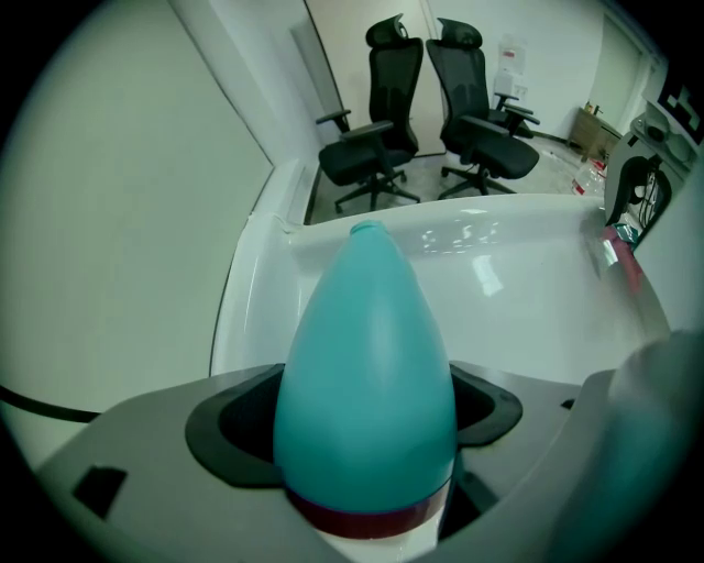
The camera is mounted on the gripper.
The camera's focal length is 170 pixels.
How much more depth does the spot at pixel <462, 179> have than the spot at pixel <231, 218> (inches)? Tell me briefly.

The spot at pixel <462, 179> is 17.4 inches farther back.

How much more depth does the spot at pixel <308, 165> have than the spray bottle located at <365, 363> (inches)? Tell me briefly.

The spot at pixel <308, 165> is 51.9 inches farther back.

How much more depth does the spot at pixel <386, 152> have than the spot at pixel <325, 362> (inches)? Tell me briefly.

The spot at pixel <386, 152> is 25.1 inches farther back.

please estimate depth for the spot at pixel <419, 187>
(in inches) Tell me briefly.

The spot at pixel <419, 187> sits about 51.4 inches away.

